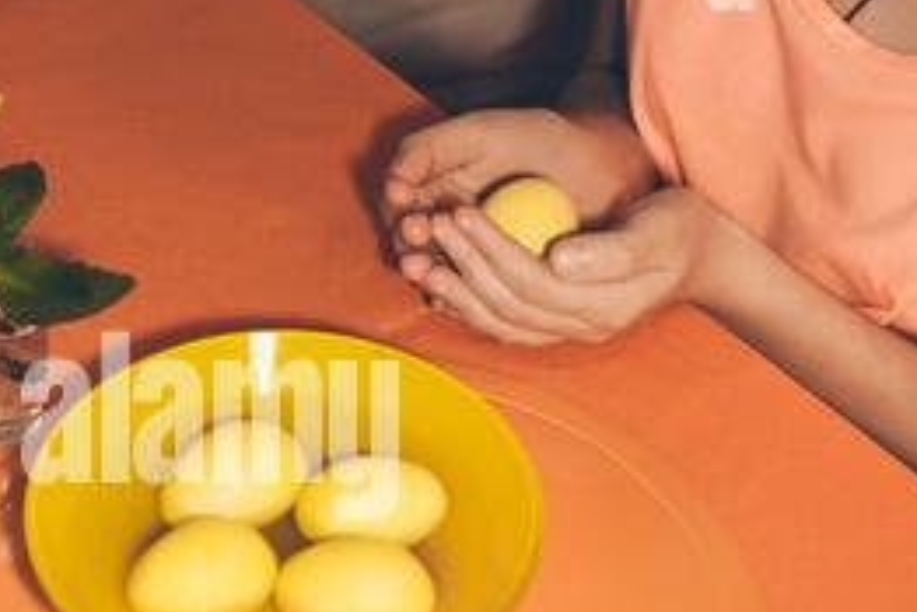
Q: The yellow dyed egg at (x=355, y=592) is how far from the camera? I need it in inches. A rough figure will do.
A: 38 inches
